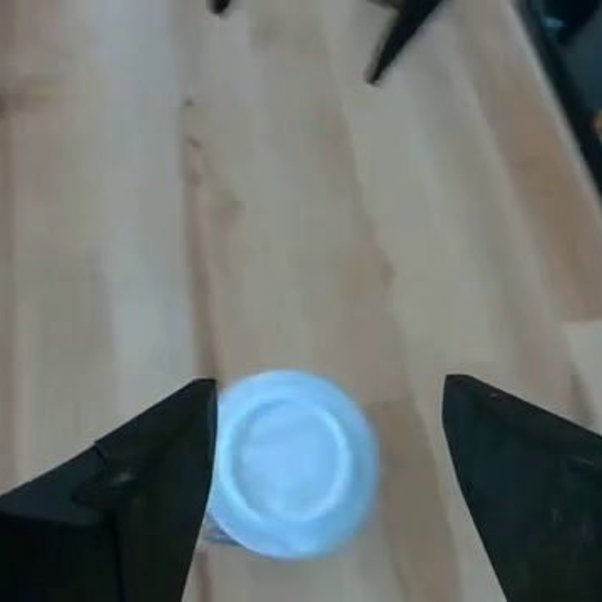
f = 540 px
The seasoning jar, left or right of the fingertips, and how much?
Left 0.9 cm
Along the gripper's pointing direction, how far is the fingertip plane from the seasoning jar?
Roughly 1.3 cm
